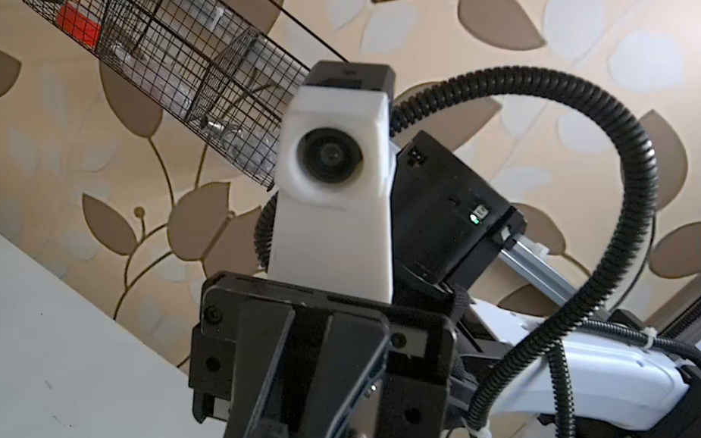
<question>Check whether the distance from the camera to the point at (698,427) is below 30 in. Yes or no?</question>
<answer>Yes.</answer>
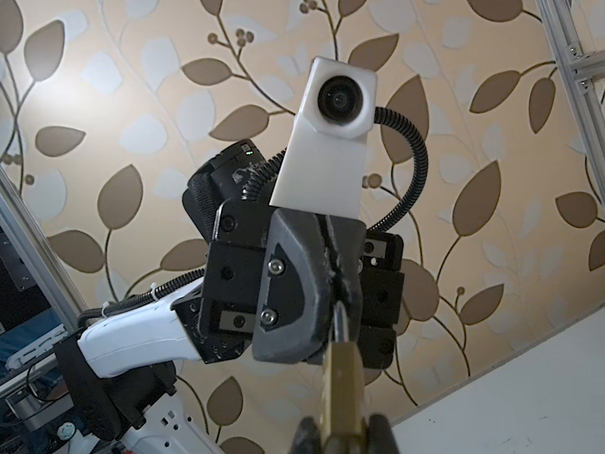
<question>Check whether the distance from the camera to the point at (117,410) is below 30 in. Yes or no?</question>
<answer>Yes.</answer>
